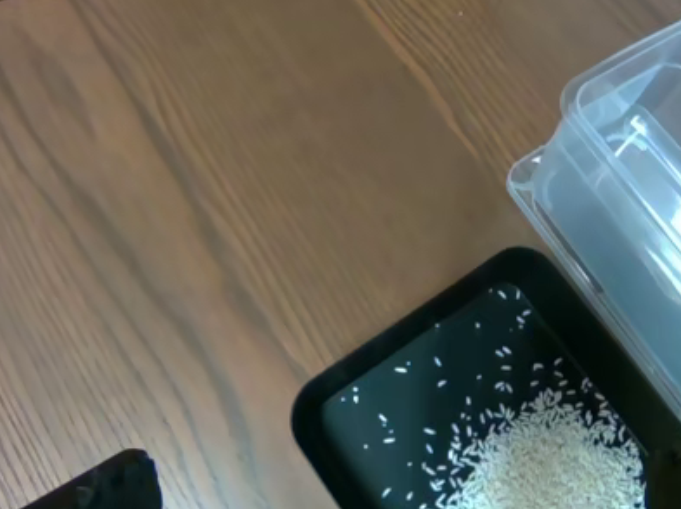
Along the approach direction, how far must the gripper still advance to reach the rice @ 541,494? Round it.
18 cm.

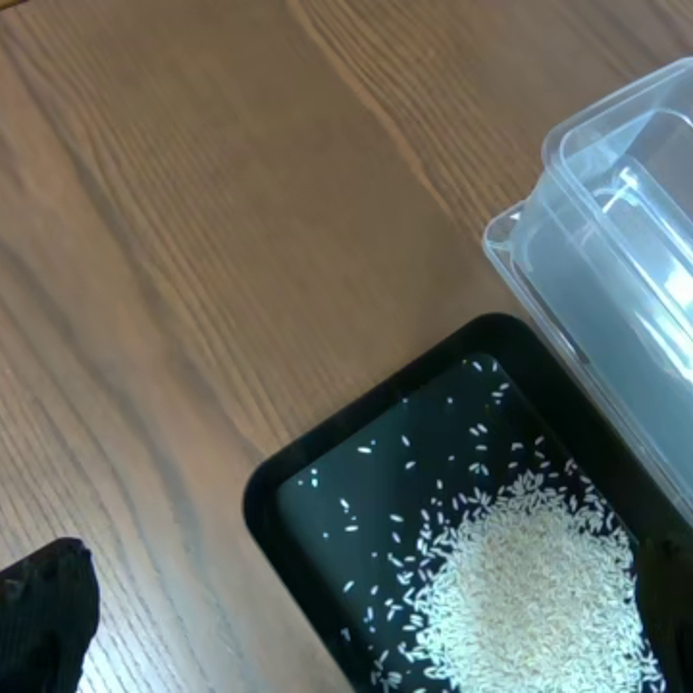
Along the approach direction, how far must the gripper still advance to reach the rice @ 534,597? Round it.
17 cm.

